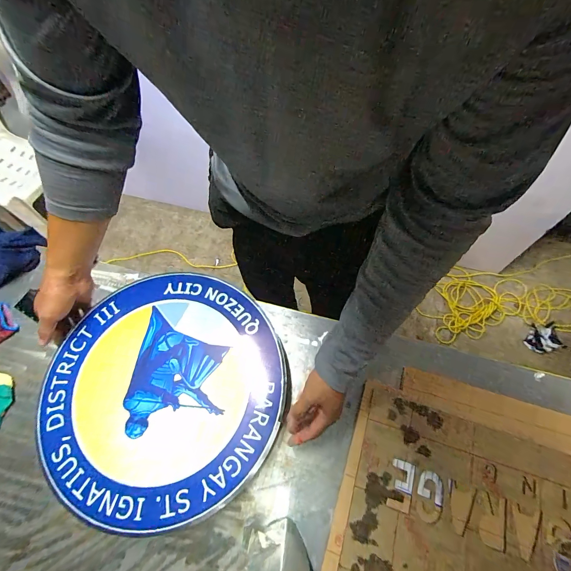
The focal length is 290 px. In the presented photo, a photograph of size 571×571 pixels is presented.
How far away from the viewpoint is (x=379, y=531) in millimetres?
428

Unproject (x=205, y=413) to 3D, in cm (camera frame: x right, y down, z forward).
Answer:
(-12.6, 20.1, 45.9)

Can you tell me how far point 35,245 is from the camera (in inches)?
25.96

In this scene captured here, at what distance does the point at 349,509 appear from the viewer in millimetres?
443

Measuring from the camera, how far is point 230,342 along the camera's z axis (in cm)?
50.7

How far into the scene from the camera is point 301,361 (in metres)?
0.559

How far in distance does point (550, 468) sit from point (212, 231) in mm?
1473

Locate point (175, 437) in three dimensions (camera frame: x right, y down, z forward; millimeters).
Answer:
(-169, 233, 449)

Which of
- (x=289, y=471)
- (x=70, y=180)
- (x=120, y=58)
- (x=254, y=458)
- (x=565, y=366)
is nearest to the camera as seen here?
(x=120, y=58)

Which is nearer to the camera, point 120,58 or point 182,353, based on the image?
point 120,58

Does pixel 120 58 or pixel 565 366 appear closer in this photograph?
pixel 120 58

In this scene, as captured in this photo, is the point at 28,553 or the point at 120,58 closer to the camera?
the point at 120,58

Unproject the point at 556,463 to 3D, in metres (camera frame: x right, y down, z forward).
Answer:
(0.425, 0.279, 0.460)

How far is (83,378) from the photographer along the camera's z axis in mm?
479

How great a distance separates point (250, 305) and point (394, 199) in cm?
30.4

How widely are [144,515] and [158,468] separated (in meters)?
0.058

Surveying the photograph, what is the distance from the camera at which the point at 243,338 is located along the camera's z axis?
1.671ft

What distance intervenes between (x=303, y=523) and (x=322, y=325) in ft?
1.035

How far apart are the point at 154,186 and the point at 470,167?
0.573 meters

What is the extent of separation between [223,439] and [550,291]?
164.5cm

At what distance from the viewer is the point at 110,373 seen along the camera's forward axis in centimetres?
48.6

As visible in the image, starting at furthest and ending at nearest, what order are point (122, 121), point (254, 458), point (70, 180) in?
point (254, 458), point (70, 180), point (122, 121)

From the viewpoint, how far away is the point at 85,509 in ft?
1.354
